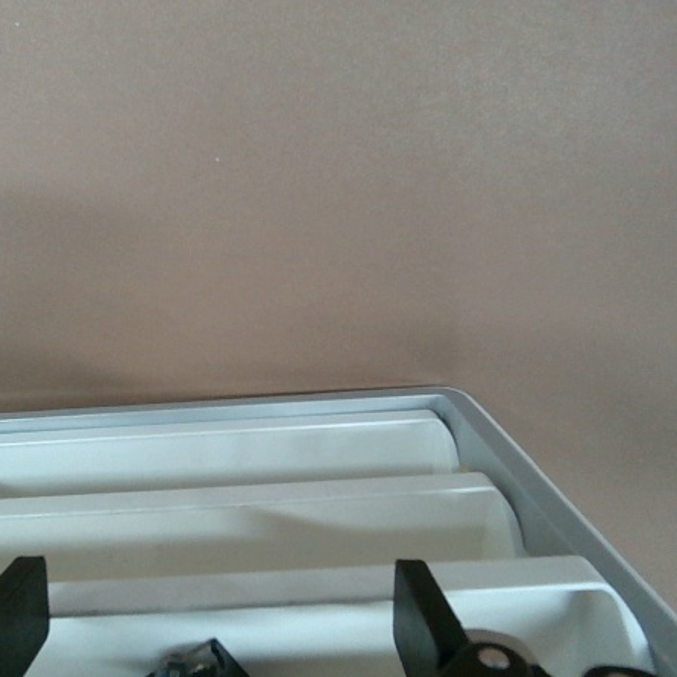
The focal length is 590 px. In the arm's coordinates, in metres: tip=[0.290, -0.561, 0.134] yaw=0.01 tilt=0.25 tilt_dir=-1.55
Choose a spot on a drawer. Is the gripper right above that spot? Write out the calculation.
Drawer: at (223, 623)
Going straight down, the gripper lands at: (221, 593)
Gap right in the image ~ 0.001 m
Gap up in the image ~ -0.002 m
Image right, in the arm's axes = (cos(yaw), sin(yaw)) = (cos(0.01), sin(0.01)) = (1.000, 0.010)
Image up, in the arm's axes = (-sin(yaw), cos(yaw)) = (-0.010, 1.000)
Move = gap right * image right + gap up * image up = 0.001 * (1.000, 0.010) + (-0.002) * (-0.010, 1.000) = (0.001, -0.002) m
Goal = tip + move = (0.290, -0.561) + (0.001, -0.002) = (0.291, -0.563) m
Distance to move = sqrt(0.001**2 + (-0.002)**2) = 0.002 m
Lined up (within 0.02 m)? 0.002 < 0.02, so yes
